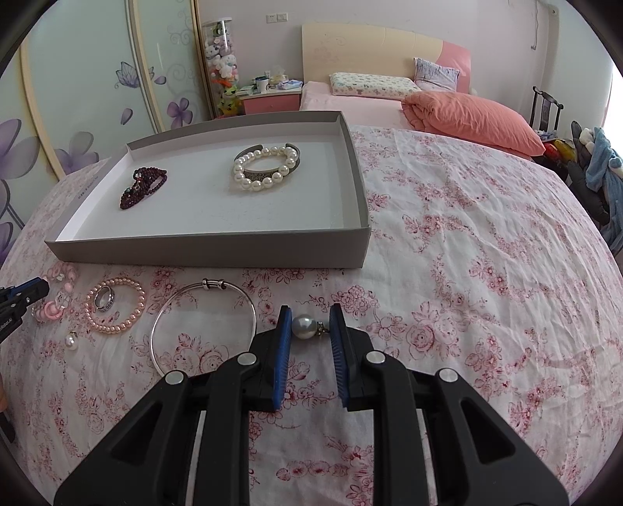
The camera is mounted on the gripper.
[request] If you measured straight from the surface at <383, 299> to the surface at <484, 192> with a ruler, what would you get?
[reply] 18 cm
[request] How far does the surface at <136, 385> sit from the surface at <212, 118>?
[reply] 236 cm
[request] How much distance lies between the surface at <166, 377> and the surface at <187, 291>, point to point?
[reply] 8 cm
